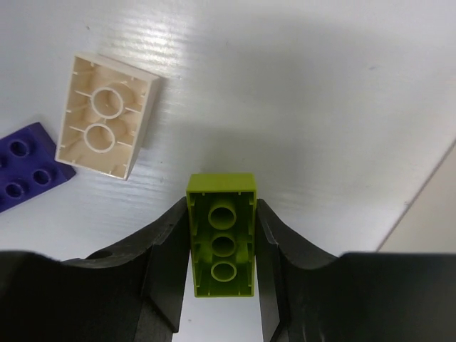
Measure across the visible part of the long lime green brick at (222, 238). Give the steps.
True span: about 6.2 cm
Edges: (221, 174), (223, 296)
Span in pixels = sqrt((223 - 221)^2 + (296 - 174)^2) = 122 px
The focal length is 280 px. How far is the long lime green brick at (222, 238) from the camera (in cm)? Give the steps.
Distance from the camera = focal length * true span / span in pixels = 280 * 6.2 / 122 = 14.2 cm
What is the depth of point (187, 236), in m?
0.125
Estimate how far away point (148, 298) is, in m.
0.071
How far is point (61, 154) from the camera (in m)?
0.122
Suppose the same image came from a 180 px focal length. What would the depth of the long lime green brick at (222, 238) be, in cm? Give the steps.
Distance from the camera = focal length * true span / span in pixels = 180 * 6.2 / 122 = 9.1 cm
